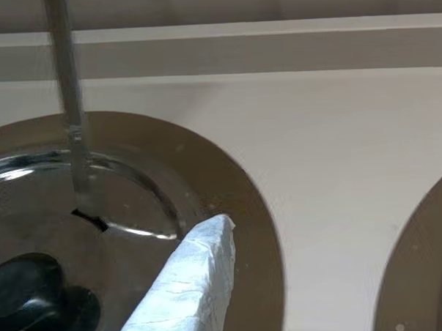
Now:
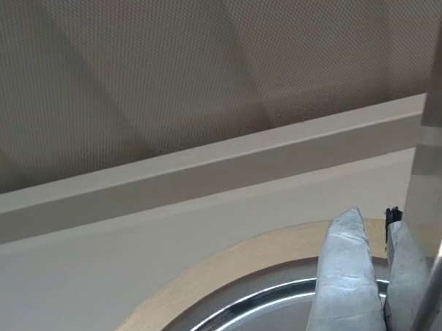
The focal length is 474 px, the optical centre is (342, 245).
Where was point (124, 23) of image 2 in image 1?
out of view
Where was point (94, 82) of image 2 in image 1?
out of view
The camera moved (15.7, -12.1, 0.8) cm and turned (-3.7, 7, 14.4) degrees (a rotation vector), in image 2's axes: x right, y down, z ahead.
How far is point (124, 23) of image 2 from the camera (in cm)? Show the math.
Match in image 1: out of view, so can't triangulate
Depth ≈ 20.5 cm
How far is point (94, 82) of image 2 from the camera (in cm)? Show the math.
Match in image 1: out of view, so can't triangulate
Depth ≈ 22.8 cm
